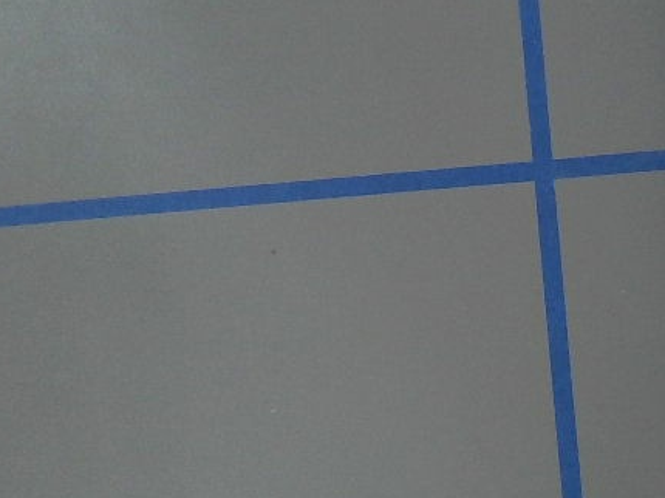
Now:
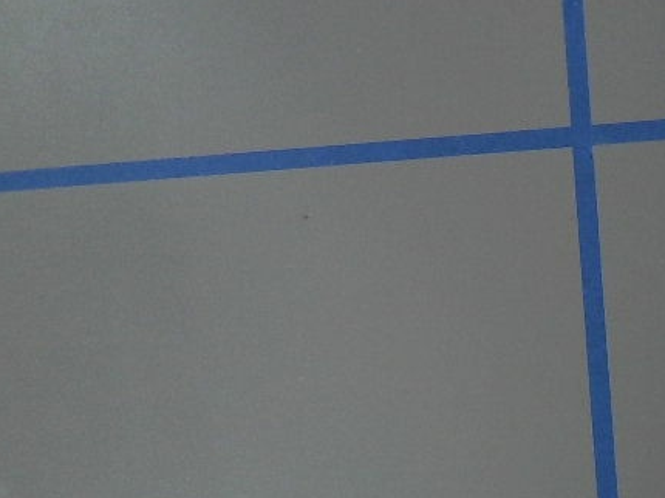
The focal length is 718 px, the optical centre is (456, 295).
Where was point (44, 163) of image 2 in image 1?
[13, 200]
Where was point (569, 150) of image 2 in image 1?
[531, 184]
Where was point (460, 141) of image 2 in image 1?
[424, 176]
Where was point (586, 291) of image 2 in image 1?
[550, 321]
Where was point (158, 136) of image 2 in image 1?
[127, 173]
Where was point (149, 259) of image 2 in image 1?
[119, 294]
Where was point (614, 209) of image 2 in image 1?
[576, 241]
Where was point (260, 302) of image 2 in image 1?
[229, 336]
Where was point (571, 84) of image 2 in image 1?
[532, 119]
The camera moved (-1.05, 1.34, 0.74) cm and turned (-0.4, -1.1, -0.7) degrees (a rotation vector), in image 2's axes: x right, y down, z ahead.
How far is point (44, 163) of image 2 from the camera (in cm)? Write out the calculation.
Match in image 1: (13, 200)
Lens distortion: small
With the camera's turn undone = (13, 200) rotated by (0.4, 1.1, 0.7) degrees = (33, 191)
Parallax in y = 191 − 163 = 28 px
Pixels from centre = 191 − 295 = -104 px
Depth = (focal length × move down − pixels from centre × move ahead) ÷ parallax = (718 × 1.34 − (-104) × 0.74) ÷ 28 = (962.12 − (-76.96)) ÷ 28 = 1039.08 ÷ 28 = 37.1 cm
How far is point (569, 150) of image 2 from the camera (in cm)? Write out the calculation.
Match in image 1: (531, 184)
Lens distortion: small
With the camera's turn undone = (531, 184) rotated by (0.4, 1.1, 0.7) degrees = (546, 180)
Parallax in y = 180 − 150 = 30 px
Pixels from centre = 180 − 295 = -115 px
Depth = (focal length × move down − pixels from centre × move ahead) ÷ parallax = (718 × 1.34 − (-115) × 0.74) ÷ 30 = (962.12 − (-85.1)) ÷ 30 = 1047.22 ÷ 30 = 34.9 cm
